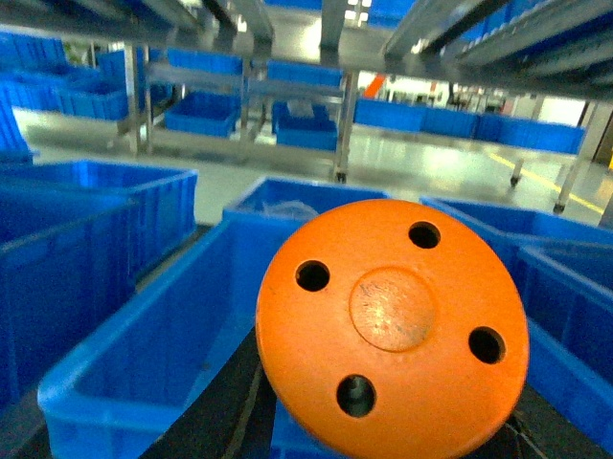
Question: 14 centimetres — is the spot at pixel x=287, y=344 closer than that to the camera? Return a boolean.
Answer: true

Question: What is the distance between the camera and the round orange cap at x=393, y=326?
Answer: 6.3 centimetres

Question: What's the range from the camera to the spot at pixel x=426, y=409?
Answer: 6.1 centimetres

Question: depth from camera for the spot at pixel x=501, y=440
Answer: 6.6 centimetres

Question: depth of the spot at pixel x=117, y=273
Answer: 55.6 centimetres

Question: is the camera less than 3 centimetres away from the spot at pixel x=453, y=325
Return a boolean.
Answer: false

